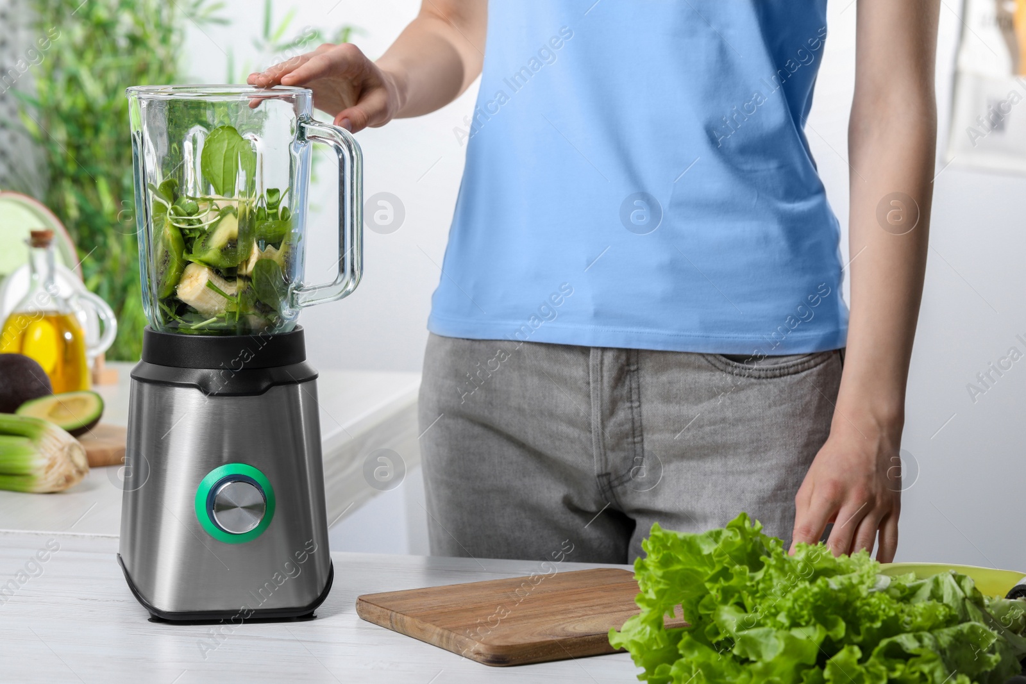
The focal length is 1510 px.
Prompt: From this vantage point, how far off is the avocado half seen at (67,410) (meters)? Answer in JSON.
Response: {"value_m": 1.67}

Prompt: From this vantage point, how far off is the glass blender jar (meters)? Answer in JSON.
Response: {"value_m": 1.12}

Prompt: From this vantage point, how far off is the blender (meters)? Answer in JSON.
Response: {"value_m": 1.10}

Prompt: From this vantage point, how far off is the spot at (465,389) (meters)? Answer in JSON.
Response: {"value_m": 1.35}

